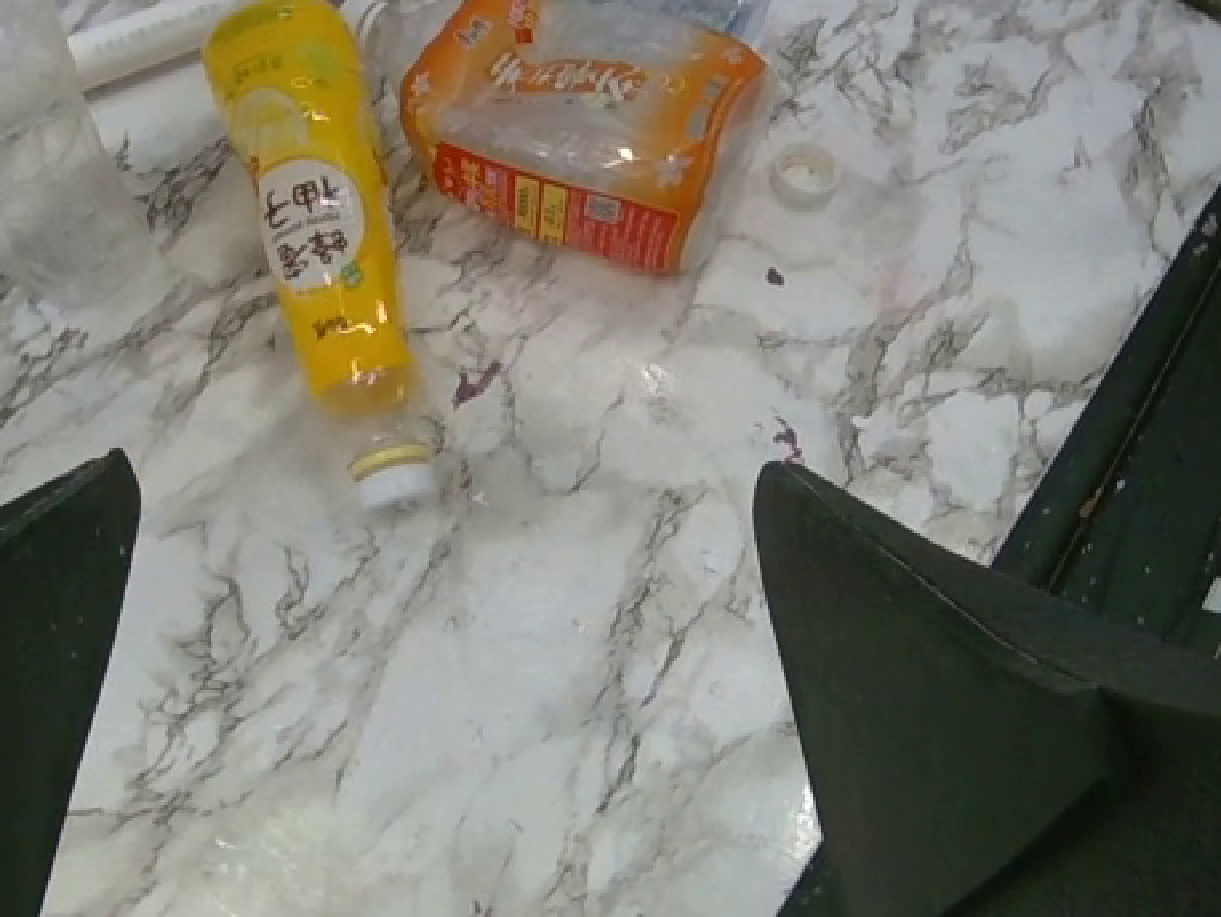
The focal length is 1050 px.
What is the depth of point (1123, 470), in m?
0.438
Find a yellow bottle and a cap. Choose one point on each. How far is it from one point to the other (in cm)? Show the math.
Yellow bottle: at (283, 62), depth ~ 42.5 cm
Cap: at (403, 486), depth ~ 42.1 cm
Offset in the image plane ~ 17.9 cm
Depth offset = 42.5 - 42.1 = 0.4 cm
Distance = sqrt(offset in the image plane**2 + depth offset**2) = sqrt(17.9**2 + 0.4**2) = 17.9 cm
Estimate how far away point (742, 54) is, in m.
0.445
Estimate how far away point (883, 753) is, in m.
0.102
